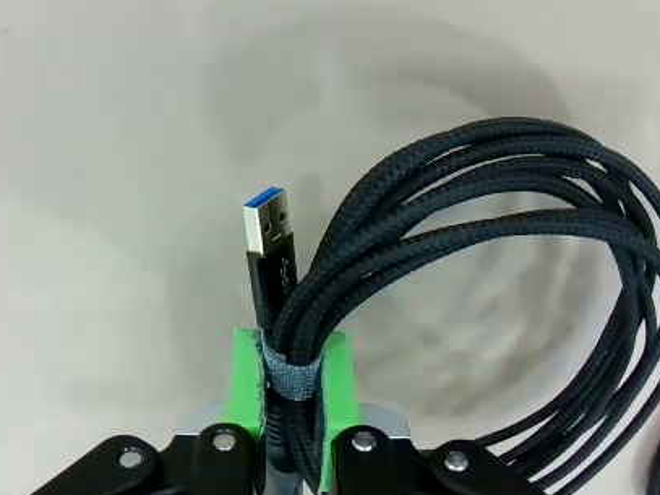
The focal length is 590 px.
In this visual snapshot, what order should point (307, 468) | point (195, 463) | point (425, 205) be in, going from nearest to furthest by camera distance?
point (195, 463), point (425, 205), point (307, 468)

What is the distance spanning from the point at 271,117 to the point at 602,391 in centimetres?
13.3

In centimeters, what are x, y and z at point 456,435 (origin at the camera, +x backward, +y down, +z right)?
(-22.3, 7.5, 5.1)

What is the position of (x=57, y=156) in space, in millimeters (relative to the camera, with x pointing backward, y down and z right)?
(-153, -25, -77)

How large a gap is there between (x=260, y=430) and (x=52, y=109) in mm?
104

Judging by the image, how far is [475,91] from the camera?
0.159 m

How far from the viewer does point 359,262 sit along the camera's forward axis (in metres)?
0.127

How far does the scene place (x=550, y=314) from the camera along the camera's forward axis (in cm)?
19.9

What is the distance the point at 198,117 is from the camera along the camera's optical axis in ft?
0.503

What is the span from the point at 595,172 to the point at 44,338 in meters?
0.178

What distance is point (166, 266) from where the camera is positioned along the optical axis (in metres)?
0.174

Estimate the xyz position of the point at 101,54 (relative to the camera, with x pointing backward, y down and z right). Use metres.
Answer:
(-0.142, -0.051, -0.060)

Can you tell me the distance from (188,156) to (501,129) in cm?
8.4

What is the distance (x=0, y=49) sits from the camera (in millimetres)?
137

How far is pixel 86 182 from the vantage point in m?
0.158

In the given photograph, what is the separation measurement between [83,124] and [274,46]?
0.057 metres

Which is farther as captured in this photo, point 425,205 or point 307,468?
point 307,468

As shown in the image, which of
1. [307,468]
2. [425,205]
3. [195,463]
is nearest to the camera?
[195,463]

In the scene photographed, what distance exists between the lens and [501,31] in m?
0.151

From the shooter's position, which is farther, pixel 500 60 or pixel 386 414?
pixel 500 60

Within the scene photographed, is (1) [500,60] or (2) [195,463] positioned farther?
(1) [500,60]

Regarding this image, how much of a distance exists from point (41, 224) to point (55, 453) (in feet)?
0.340

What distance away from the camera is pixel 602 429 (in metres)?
0.173
